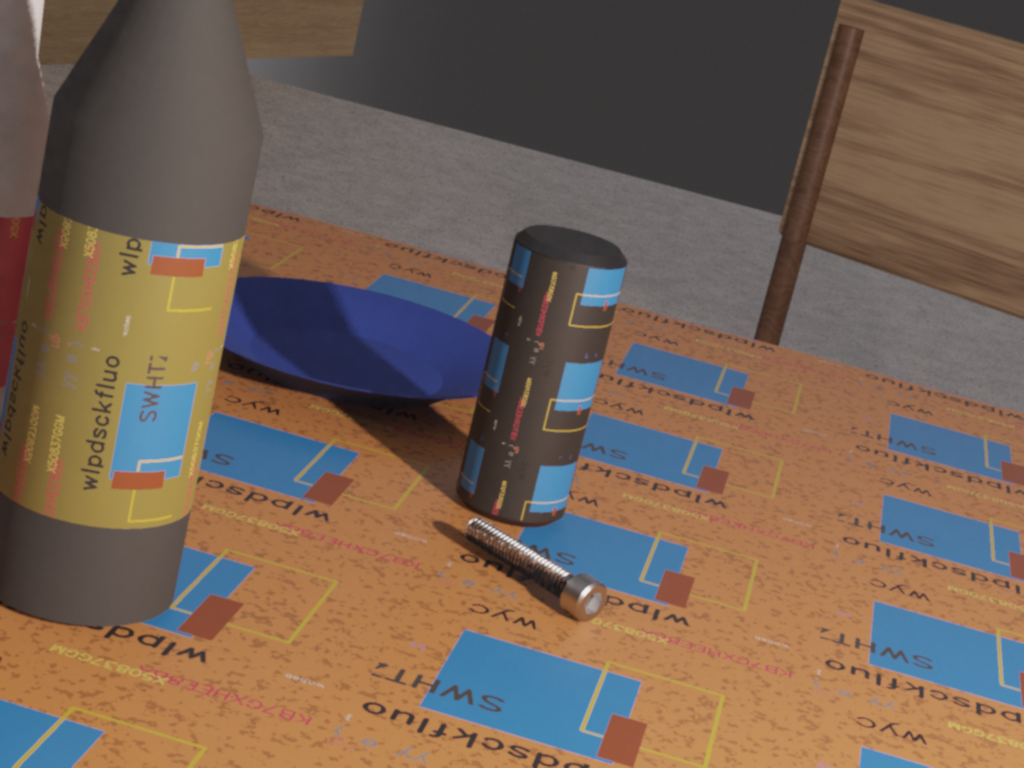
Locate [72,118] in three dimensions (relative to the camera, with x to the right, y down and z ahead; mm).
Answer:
(-153, -92, 739)

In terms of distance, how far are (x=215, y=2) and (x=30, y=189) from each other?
0.523ft

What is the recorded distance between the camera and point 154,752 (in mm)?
714

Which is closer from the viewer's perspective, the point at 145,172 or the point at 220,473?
the point at 145,172

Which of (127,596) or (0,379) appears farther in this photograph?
(0,379)

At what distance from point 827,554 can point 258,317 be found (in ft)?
1.14

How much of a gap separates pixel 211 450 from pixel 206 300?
0.784 ft

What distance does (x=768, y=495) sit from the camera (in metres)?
1.11

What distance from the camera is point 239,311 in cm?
117.2

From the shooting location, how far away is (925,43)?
216.8 cm

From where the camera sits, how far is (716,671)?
88.3 centimetres

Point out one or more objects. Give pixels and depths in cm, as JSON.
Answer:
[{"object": "bolt", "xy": [541, 570], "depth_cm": 91.3}]

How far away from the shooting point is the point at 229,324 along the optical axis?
3.773 ft

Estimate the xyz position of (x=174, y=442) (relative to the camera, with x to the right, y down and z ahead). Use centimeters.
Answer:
(-12.4, 2.1, 77.8)

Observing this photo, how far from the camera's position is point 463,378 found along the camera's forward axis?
115.8 centimetres

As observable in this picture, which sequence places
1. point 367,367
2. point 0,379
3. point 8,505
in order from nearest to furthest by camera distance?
point 8,505 < point 0,379 < point 367,367

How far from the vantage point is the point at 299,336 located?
1.18 m
